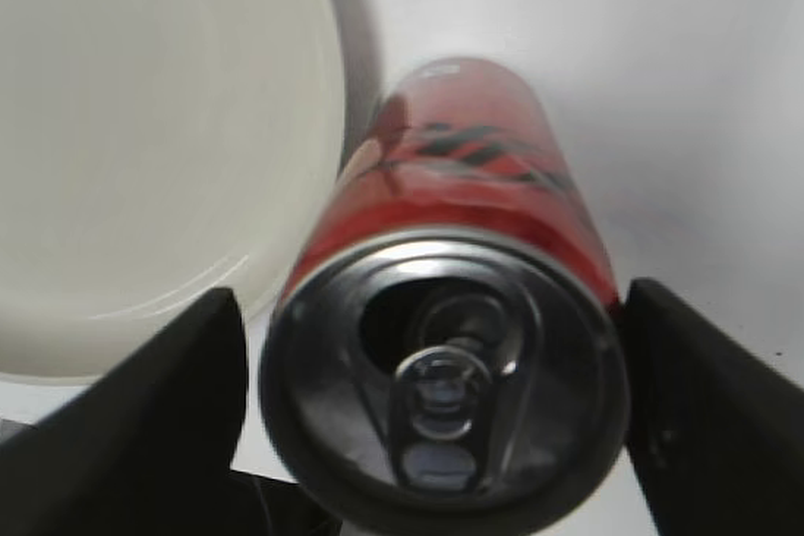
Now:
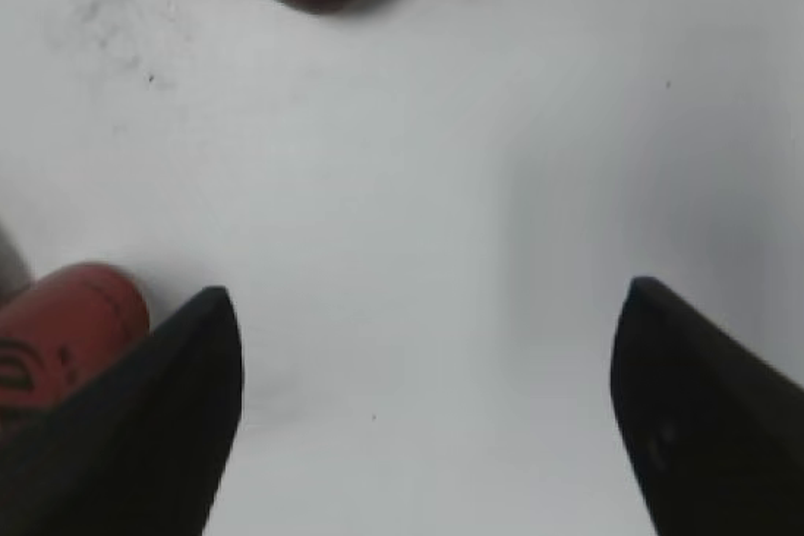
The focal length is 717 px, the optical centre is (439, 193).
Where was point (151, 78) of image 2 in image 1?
out of view
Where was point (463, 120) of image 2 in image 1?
out of view
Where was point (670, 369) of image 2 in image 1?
on the gripper
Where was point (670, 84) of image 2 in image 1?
out of view
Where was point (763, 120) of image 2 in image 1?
out of view
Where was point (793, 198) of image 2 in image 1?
out of view
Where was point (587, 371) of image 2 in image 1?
out of view
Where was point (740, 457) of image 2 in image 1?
on the gripper
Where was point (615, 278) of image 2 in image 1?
out of view
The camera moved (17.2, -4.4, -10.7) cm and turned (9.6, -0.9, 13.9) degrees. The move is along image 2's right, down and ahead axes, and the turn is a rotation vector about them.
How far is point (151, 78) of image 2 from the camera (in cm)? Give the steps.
In image 1: out of view, so can't triangulate
Depth ~ 32.4 cm
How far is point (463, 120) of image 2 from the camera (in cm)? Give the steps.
In image 1: out of view, so can't triangulate
Depth ~ 32.5 cm
